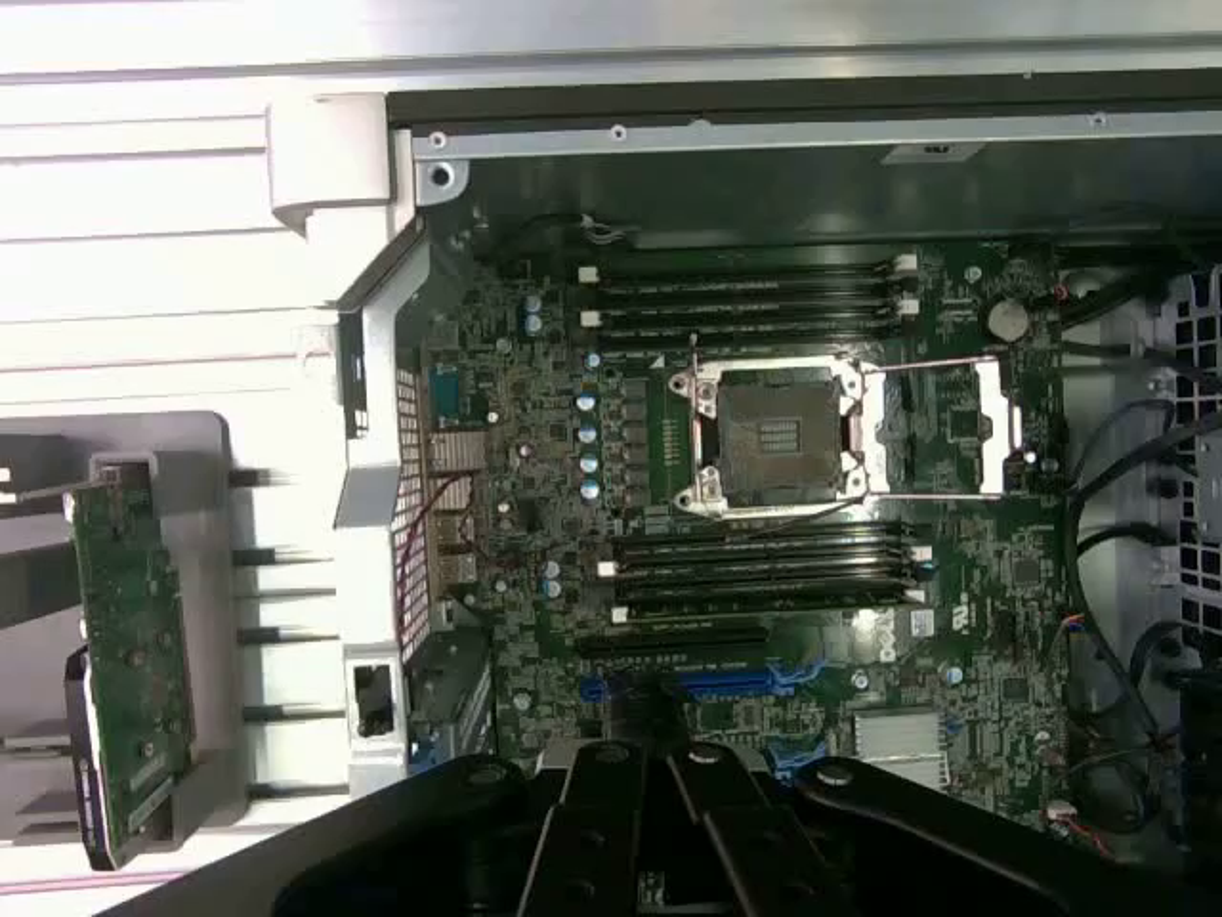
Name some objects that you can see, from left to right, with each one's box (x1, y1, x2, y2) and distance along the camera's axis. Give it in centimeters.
- green motherboard: [65, 462, 193, 869]; 30.9 cm
- green motherboard: [409, 243, 1065, 823]; 35.7 cm
- black cable: [485, 212, 582, 262]; 32.5 cm
- black cable: [1062, 340, 1222, 395]; 35.5 cm
- black cable: [1062, 262, 1186, 329]; 37.7 cm
- black cable: [1064, 413, 1222, 739]; 31.5 cm
- black cable: [1065, 745, 1161, 835]; 36.9 cm
- black cable: [1065, 693, 1128, 737]; 37.0 cm
- black cable: [1077, 522, 1178, 560]; 38.0 cm
- black cable: [1128, 621, 1186, 688]; 35.9 cm

